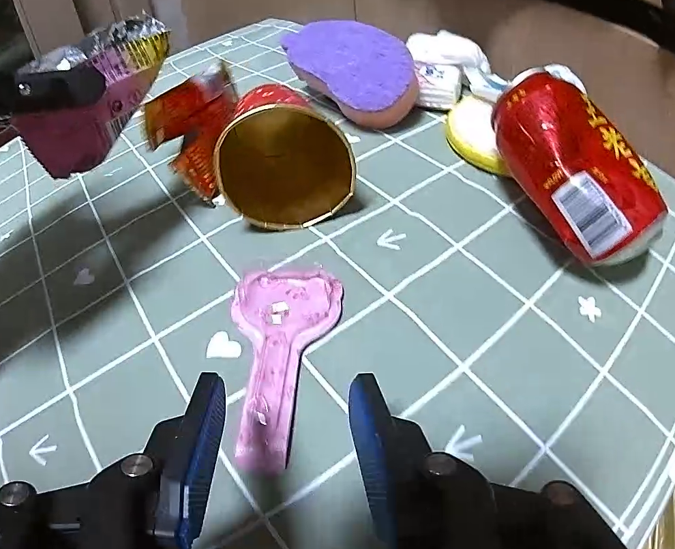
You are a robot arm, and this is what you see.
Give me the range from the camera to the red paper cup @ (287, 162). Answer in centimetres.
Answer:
About 22 cm
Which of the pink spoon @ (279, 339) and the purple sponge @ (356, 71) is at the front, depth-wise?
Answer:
The pink spoon
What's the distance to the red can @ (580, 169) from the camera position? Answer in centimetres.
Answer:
About 17 cm
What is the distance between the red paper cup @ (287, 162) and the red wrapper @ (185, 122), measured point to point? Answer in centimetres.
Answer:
About 6 cm
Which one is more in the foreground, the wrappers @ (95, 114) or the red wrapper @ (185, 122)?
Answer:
The wrappers
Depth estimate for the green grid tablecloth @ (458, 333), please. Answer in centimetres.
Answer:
About 18 cm
